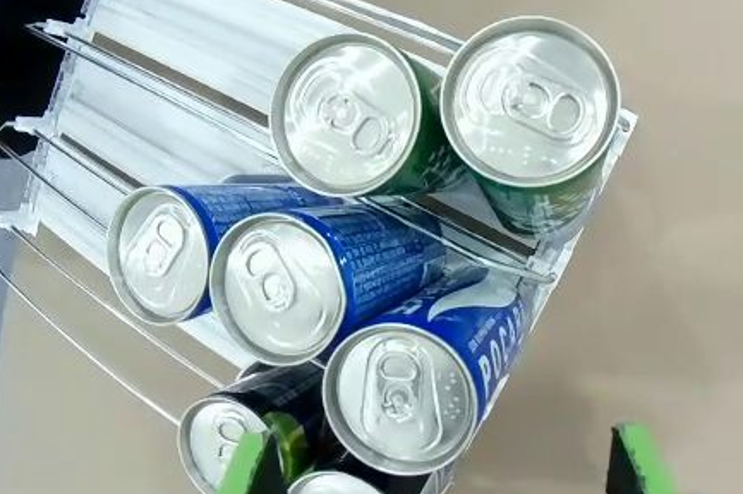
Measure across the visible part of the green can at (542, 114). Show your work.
True span ≈ 5.1 cm
Opposite edges: (467, 163), (613, 69)
Span in pixels = √((613 − 467)² + (163 − 69)²) = 174 px
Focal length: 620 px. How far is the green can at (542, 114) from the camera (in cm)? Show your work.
Distance = focal length × true span / span in pixels = 620 × 5.1 / 174 = 18.2 cm
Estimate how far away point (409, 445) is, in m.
0.19
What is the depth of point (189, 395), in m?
0.39
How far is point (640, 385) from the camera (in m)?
0.31
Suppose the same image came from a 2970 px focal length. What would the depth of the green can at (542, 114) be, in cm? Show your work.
Distance = focal length × true span / span in pixels = 2970 × 5.1 / 174 = 87.1 cm
